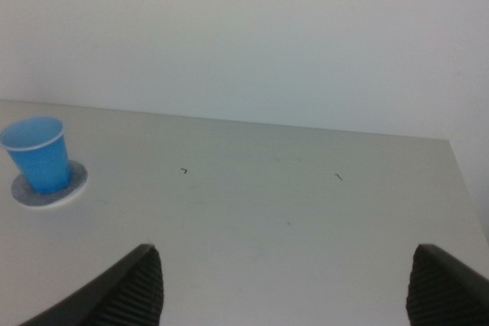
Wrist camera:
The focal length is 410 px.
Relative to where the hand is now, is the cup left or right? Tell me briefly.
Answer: Left, as far as I can tell.
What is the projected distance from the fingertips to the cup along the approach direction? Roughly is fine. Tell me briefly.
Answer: It's 34 cm.
